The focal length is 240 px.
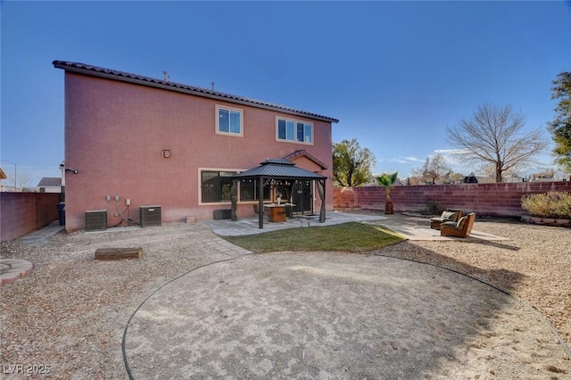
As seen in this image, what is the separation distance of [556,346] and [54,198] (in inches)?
725

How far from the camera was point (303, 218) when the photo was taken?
1344cm

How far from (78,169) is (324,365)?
11836 millimetres

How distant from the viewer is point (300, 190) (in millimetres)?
15008

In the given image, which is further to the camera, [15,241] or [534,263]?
[15,241]

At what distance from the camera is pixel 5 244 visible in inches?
286

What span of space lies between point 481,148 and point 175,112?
2410cm

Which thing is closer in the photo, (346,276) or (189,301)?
(189,301)

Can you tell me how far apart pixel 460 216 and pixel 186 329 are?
10.8 metres

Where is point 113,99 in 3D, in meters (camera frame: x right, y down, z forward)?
(-7.45, -3.93, 10.51)

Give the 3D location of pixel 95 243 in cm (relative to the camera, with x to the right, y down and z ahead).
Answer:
(-601, 171, 768)

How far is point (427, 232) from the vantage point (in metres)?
9.57

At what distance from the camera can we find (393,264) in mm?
5773

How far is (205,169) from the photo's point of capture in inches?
492

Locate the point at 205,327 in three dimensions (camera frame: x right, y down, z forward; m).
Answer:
(-1.03, 1.78, 3.13)

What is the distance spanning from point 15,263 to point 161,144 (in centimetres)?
714

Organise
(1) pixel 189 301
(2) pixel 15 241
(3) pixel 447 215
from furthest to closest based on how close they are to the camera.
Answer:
(3) pixel 447 215, (2) pixel 15 241, (1) pixel 189 301

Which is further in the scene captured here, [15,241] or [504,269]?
[15,241]

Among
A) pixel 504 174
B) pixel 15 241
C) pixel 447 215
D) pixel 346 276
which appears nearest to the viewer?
pixel 346 276

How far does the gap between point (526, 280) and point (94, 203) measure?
1395 cm

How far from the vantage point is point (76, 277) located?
4836 mm

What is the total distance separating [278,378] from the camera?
227 centimetres

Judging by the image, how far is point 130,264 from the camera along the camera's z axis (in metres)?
5.67
